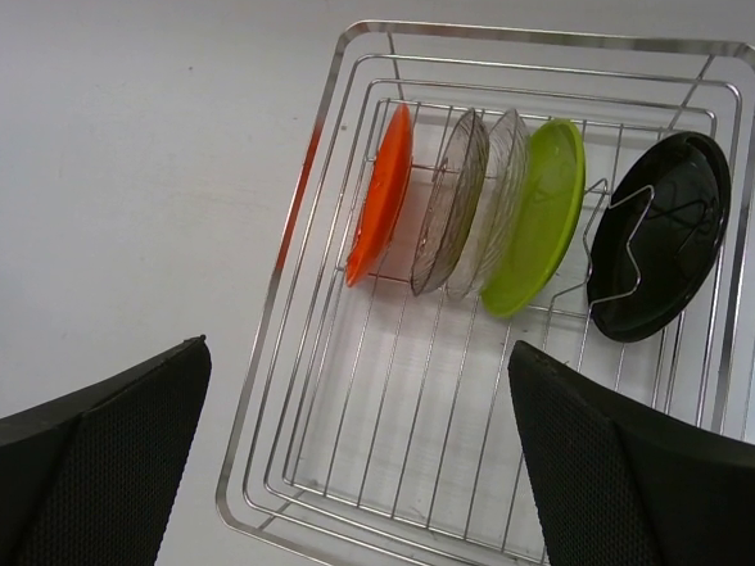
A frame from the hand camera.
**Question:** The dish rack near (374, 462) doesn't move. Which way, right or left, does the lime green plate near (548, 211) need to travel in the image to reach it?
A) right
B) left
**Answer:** B) left

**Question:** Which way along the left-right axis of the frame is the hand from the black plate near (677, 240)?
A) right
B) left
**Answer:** B) left

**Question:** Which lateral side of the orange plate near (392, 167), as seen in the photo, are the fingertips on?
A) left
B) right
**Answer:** A) left

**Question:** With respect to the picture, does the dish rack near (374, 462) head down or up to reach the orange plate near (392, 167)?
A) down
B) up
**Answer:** B) up

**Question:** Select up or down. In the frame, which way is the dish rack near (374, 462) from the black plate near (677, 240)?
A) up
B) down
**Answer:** B) down

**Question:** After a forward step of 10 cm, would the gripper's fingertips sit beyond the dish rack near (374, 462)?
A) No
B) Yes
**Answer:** B) Yes

